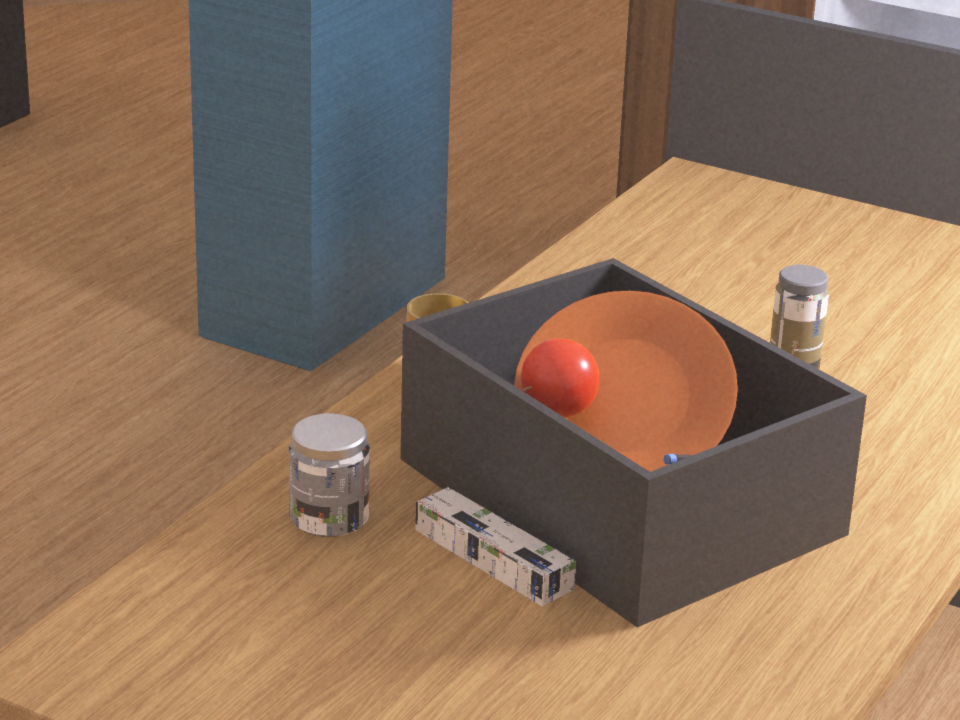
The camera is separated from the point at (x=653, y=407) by 2.32 meters.
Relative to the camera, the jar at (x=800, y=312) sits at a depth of 2.55 meters.
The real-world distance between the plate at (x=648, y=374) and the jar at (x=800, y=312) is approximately 0.29 meters.
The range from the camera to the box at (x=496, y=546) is 2.22 meters.
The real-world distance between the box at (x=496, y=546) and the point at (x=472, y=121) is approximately 2.89 meters.
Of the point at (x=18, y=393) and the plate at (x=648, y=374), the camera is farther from the point at (x=18, y=393).
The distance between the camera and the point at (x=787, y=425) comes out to 2.19 meters.
